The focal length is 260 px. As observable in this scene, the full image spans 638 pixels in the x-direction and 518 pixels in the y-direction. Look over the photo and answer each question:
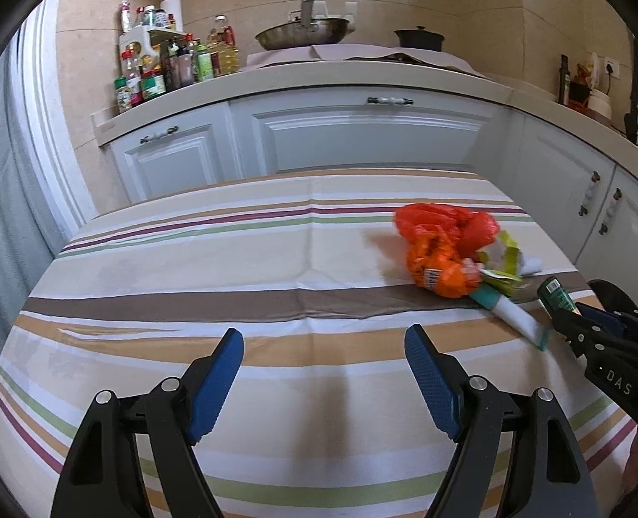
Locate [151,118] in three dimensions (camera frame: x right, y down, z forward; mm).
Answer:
(-431, -364, 485)

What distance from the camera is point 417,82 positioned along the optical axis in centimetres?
48.9

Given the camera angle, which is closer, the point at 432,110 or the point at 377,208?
the point at 377,208

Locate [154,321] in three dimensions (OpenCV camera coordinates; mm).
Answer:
(-136, 51, 177)

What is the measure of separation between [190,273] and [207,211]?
118mm

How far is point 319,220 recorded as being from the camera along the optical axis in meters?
0.27

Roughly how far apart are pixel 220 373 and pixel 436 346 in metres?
0.13

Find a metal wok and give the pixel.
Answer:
(303, 32)

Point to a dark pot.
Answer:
(421,38)

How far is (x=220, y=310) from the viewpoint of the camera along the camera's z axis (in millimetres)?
184

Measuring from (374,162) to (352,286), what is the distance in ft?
1.81

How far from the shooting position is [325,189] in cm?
32.5

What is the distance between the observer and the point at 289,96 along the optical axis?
1.710 ft

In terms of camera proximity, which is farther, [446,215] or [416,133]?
[416,133]

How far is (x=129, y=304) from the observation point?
19.2cm

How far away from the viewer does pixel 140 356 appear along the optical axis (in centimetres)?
15.2

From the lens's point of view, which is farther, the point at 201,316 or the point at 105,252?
the point at 105,252

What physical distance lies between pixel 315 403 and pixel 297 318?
0.06m

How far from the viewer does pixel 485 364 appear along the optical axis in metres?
0.13
